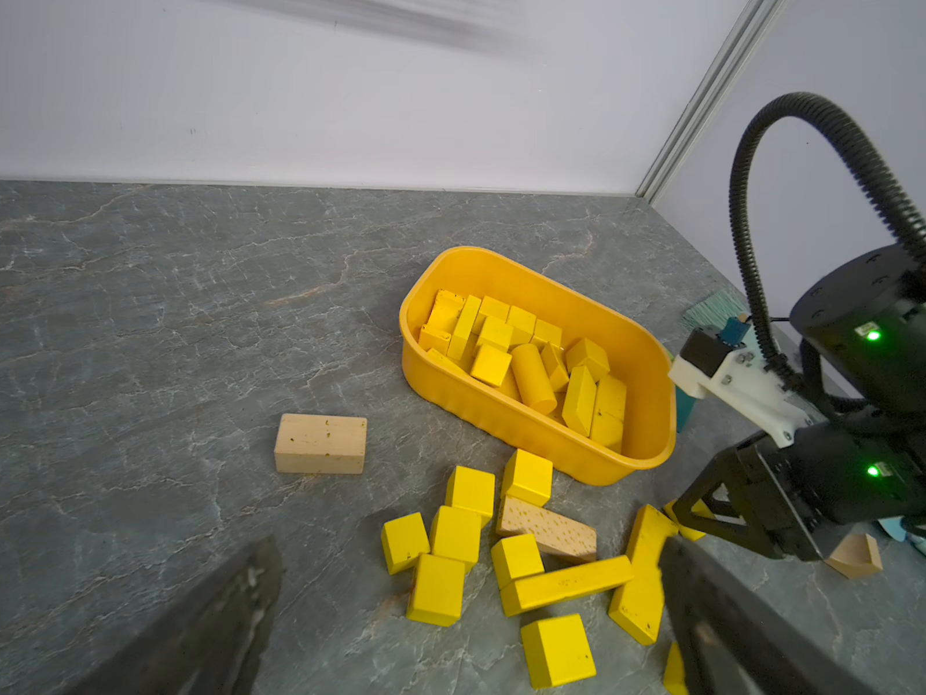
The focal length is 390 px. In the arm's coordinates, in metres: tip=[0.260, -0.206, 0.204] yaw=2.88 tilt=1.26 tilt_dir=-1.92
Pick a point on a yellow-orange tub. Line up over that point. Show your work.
Yellow-orange tub: pixel (499, 421)
Going straight down, the gripper lands at: (371, 673)
Offset right in the image ≈ 0.075 m
Offset up in the image ≈ 0.148 m
Image right, in the arm's axes = (cos(yaw), sin(yaw)) = (cos(2.88), sin(2.88)) = (-0.966, 0.259)
Image up, in the arm's axes = (-sin(yaw), cos(yaw)) = (-0.259, -0.966)
Move = offset right * image right + offset up * image up = 0.075 * (-0.966, 0.259) + 0.148 * (-0.259, -0.966) = (-0.111, -0.124) m
New position = tip + move = (0.260, -0.206) + (-0.111, -0.124) = (0.149, -0.330) m
Distance to move = sqrt((-0.111)^2 + (-0.124)^2) = 0.166 m
Lined up before moving (within 0.02 m)? 0.166 >= 0.02, so no
